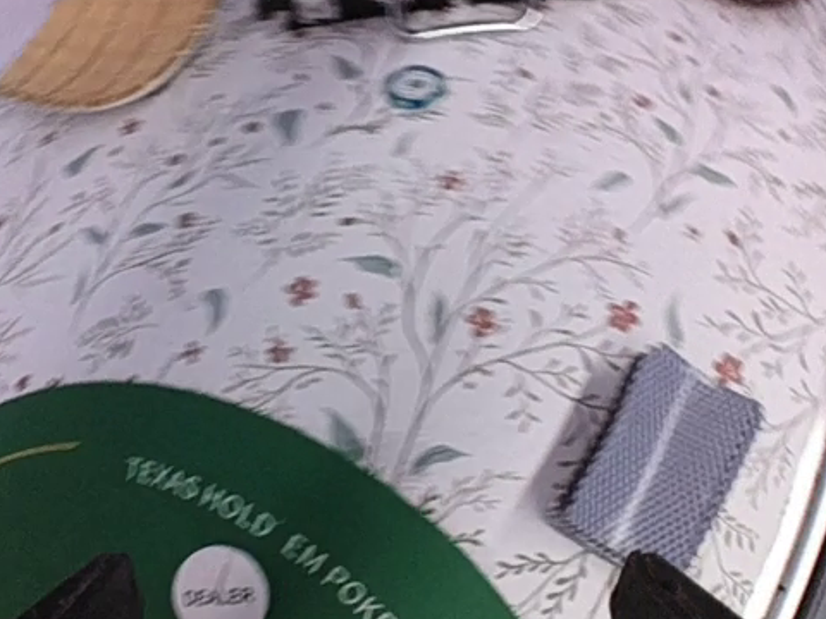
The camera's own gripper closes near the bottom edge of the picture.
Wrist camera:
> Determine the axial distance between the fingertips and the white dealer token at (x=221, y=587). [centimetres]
around 9.9 centimetres
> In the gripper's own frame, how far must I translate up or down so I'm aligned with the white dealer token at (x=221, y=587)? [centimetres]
13.9 centimetres down
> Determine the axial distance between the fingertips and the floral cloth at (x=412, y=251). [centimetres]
around 23.0 centimetres
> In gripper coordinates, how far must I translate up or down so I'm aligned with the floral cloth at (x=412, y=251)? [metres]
0.025 metres down
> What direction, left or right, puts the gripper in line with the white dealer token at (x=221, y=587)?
left
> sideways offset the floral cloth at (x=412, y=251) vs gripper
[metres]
0.019 metres to the right
